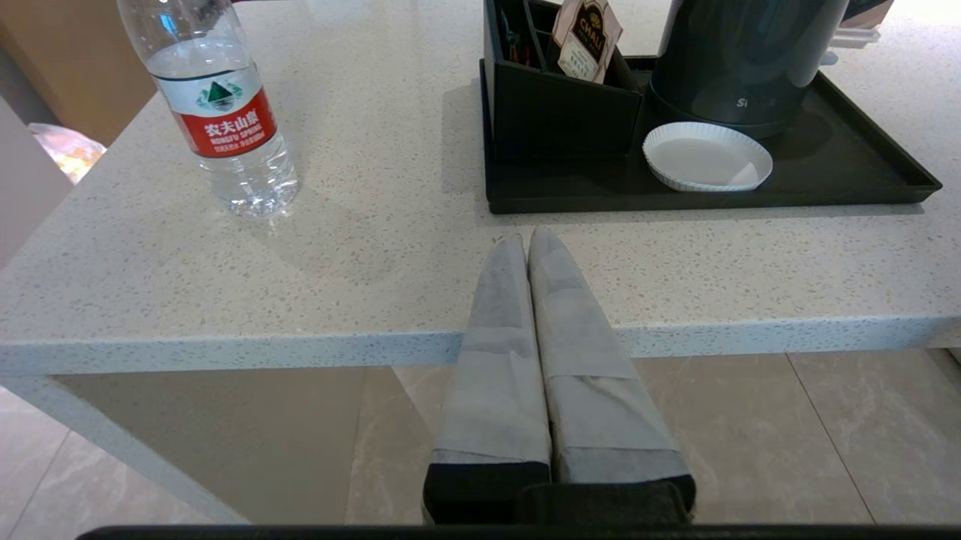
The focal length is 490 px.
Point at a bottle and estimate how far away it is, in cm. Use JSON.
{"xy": [185, 32], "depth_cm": 27.3}
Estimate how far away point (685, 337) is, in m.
0.317
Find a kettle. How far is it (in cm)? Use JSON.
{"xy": [742, 46], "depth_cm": 39.2}
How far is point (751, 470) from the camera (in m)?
1.093
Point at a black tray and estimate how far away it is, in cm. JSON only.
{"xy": [842, 166], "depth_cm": 41.5}
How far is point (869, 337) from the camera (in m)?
0.325
